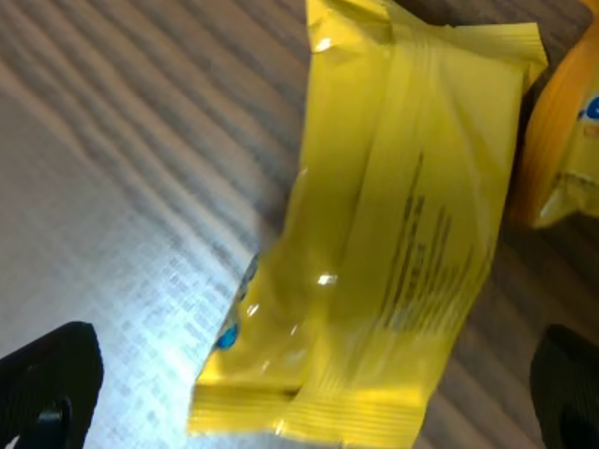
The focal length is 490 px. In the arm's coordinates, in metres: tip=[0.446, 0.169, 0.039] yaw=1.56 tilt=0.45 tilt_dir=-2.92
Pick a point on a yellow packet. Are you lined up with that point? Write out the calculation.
Yellow packet: pixel (323, 370)
Where the gripper would land: (316, 323)
Offset right in the image: about 0.001 m
Offset up in the image: about -0.013 m
Image right, in the arm's axes = (cos(yaw), sin(yaw)) = (cos(1.56), sin(1.56)) = (0.011, 1.000)
Image up, in the arm's axes = (-sin(yaw), cos(yaw)) = (-1.000, 0.011)
Move = offset right * image right + offset up * image up = 0.001 * (0.011, 1.000) + (-0.013) * (-1.000, 0.011) = (0.013, 0.001) m
New position = tip + move = (0.446, 0.169) + (0.013, 0.001) = (0.459, 0.170) m
Length of the move = sqrt(0.013^2 + 0.001^2) = 0.013 m
Lined up (within 0.02 m)? 0.013 < 0.02, so yes
